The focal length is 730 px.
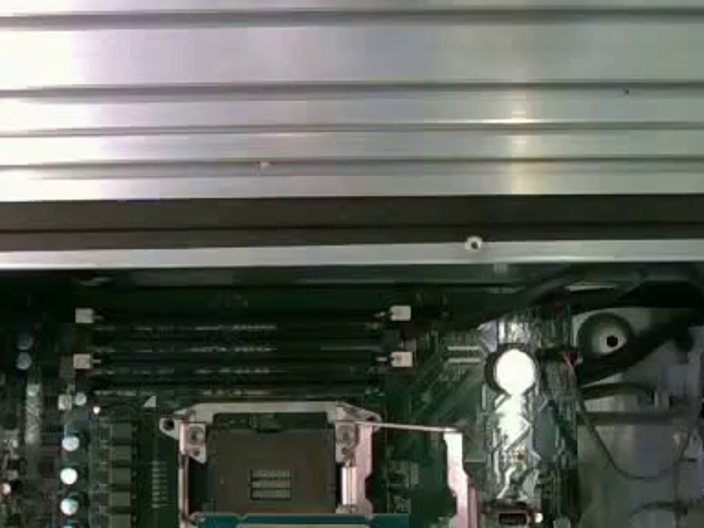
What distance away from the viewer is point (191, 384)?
33.1cm

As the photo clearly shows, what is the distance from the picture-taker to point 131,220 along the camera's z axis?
19.1 centimetres

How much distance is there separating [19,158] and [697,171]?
34.9 cm

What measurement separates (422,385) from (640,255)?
0.158m

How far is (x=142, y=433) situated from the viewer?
32.6cm

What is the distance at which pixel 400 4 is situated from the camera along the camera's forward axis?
0.389 metres

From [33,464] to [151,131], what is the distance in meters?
0.175

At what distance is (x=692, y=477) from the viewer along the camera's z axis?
0.361 meters

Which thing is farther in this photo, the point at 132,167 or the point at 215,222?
the point at 132,167

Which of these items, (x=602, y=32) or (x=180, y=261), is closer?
(x=180, y=261)

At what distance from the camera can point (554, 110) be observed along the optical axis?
15.36 inches

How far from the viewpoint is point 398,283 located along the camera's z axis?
34.6 cm

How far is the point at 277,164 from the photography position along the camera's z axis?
0.373 m

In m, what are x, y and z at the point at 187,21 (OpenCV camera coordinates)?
(-0.086, -0.127, 0.378)

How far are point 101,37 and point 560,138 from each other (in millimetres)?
243

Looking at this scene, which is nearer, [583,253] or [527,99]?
[583,253]

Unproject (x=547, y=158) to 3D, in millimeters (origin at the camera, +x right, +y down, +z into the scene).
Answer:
(99, -54, 386)

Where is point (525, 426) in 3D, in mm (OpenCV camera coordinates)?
(80, 76, 345)

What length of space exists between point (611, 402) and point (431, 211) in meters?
0.217

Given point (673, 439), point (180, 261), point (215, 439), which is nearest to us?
point (180, 261)

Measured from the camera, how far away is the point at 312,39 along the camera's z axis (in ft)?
1.258

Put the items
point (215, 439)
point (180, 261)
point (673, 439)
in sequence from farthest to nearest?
point (673, 439), point (215, 439), point (180, 261)

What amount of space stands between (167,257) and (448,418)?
192 millimetres
